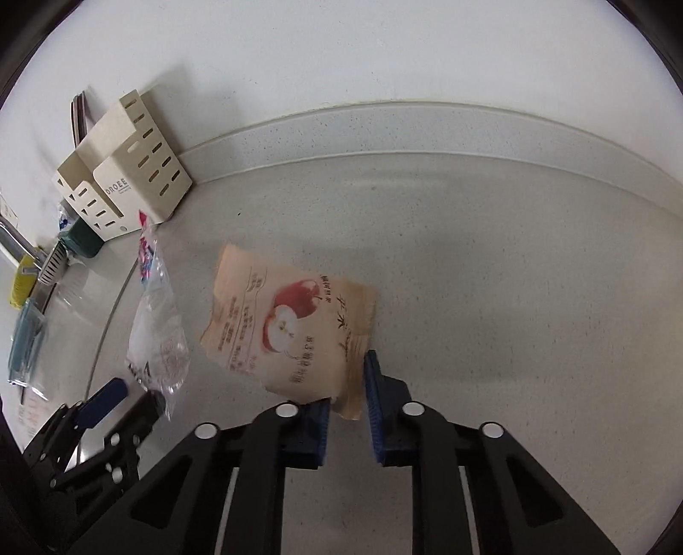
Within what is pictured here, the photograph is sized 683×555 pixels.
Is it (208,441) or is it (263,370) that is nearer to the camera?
(208,441)

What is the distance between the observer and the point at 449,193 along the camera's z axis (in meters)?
0.188

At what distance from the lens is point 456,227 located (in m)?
0.169

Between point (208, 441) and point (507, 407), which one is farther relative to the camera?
point (507, 407)

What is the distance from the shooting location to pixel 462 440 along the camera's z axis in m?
0.067

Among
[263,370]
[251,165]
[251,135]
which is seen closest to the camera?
[263,370]

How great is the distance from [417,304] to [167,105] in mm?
339

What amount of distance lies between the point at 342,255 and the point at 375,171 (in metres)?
0.100

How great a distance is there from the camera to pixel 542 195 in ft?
0.562

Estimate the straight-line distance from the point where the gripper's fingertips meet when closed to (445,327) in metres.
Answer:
0.057

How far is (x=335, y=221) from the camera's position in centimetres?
19.3

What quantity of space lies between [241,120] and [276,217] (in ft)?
0.441

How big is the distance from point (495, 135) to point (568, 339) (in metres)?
0.193

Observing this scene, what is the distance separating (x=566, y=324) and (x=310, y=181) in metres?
0.235

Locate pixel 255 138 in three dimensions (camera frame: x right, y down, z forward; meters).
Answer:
(-0.095, -0.165, 0.236)

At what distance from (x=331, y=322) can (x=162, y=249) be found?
235 mm

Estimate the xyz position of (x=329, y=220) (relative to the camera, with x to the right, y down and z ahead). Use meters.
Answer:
(-0.011, -0.055, 0.195)

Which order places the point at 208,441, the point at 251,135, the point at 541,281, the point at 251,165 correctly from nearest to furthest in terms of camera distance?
1. the point at 208,441
2. the point at 541,281
3. the point at 251,135
4. the point at 251,165

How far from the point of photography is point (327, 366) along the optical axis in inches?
4.08

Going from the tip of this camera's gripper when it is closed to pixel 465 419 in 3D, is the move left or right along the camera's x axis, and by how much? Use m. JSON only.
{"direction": "right", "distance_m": 0.058}

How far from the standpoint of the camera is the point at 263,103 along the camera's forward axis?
20.7cm

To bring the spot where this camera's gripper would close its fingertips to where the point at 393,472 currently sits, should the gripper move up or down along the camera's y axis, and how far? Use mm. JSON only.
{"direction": "down", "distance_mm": 48}

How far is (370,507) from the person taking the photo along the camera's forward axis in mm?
94

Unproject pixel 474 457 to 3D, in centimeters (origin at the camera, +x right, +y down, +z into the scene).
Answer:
(3.9, 4.9, 6.0)

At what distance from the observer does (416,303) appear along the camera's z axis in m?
0.146

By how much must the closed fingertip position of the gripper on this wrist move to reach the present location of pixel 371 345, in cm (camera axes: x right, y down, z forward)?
(1.3, -0.9, 0.9)
